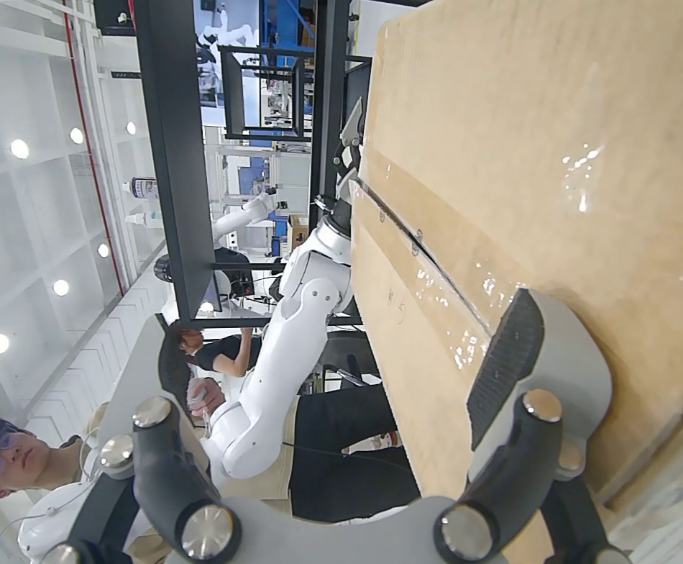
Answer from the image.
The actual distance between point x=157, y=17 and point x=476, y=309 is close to 747 mm.
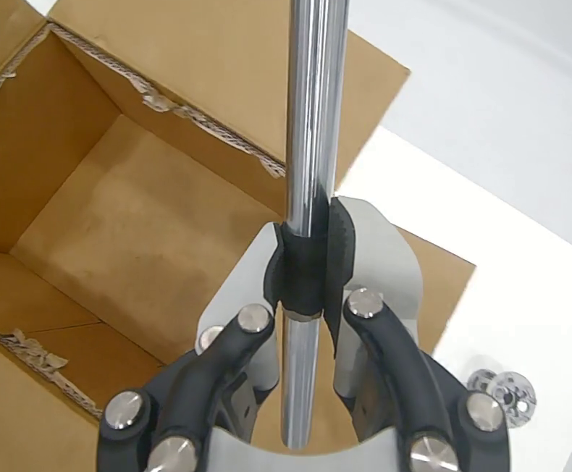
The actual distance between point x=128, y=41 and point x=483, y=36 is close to 1334 mm.
